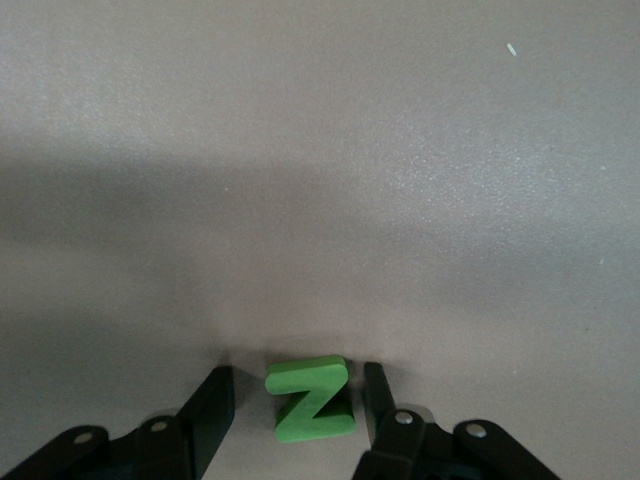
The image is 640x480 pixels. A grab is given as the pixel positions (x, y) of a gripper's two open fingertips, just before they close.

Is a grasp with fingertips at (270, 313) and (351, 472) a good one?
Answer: Yes

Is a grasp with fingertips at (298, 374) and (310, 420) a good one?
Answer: No

